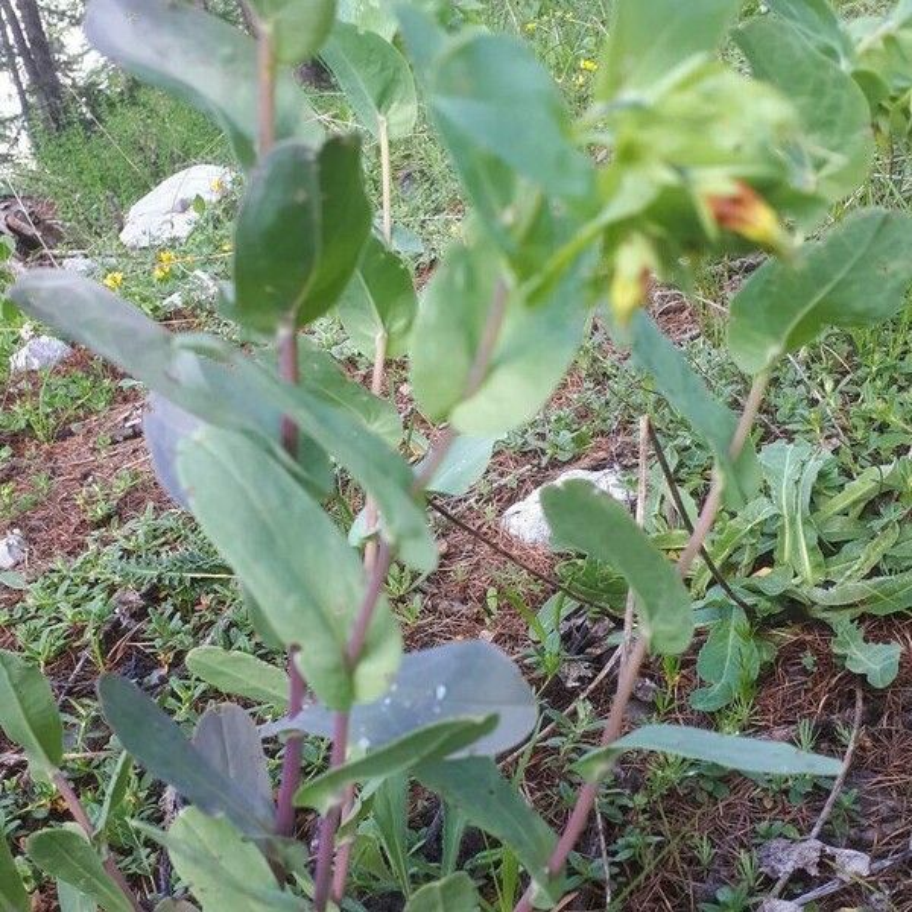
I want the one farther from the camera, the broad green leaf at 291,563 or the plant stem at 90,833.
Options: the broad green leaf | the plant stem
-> the plant stem
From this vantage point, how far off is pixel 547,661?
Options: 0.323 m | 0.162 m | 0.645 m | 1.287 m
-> 0.645 m
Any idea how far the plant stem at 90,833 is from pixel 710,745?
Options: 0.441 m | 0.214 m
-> 0.214 m
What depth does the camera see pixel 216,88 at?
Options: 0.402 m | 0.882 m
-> 0.402 m
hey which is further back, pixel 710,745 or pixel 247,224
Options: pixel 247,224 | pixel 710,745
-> pixel 710,745
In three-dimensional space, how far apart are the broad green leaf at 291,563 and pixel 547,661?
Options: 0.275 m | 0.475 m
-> 0.275 m
